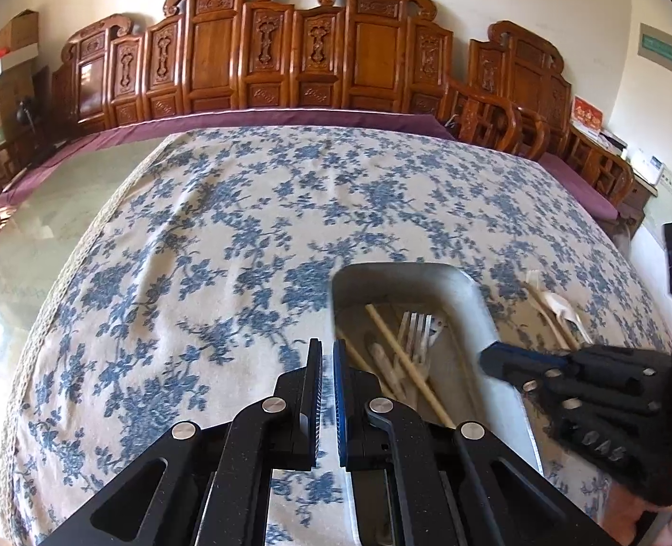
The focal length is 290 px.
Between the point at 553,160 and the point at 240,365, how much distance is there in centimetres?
157.5

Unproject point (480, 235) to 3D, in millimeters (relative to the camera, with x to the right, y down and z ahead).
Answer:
(199, -52, 367)

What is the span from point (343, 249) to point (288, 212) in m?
0.09

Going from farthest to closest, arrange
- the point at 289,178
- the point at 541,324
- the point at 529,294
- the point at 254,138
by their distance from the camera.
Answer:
1. the point at 254,138
2. the point at 289,178
3. the point at 529,294
4. the point at 541,324

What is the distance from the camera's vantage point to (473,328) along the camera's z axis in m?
0.22

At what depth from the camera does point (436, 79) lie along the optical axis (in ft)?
3.45

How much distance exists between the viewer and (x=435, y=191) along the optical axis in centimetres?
43.5

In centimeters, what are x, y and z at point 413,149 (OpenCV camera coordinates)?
(16.2, -25.6, 55.4)

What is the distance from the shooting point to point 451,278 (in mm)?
241

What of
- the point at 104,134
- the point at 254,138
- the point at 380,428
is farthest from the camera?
the point at 104,134

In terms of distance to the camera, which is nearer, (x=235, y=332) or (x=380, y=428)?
(x=380, y=428)

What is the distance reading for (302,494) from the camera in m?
0.15

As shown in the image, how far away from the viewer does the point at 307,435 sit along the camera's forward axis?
0.07 metres

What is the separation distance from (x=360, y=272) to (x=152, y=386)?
0.20 m

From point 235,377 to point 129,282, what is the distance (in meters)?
0.17

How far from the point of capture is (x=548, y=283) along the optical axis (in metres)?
0.32

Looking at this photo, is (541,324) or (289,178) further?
(289,178)

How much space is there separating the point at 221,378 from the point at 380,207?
29.0 cm

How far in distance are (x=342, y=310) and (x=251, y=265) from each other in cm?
10.8

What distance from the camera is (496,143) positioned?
78.8 centimetres

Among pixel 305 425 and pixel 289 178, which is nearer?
pixel 305 425

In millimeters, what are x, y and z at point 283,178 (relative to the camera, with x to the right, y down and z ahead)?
(-78, -141, 418)

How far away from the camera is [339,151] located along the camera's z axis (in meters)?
0.50
